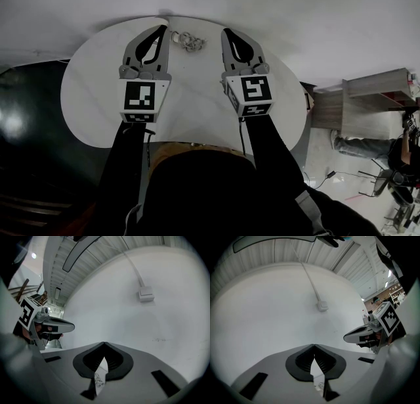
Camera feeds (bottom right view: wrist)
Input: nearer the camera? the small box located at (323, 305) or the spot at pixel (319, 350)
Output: The spot at pixel (319, 350).
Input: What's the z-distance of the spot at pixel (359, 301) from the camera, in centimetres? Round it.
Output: ~101 cm.
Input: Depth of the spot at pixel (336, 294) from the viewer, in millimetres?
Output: ~621 mm.
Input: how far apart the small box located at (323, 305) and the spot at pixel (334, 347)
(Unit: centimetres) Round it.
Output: ~37 cm.
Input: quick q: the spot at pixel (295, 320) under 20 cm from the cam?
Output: No.
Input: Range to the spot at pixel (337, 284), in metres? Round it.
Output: ~0.76 m.
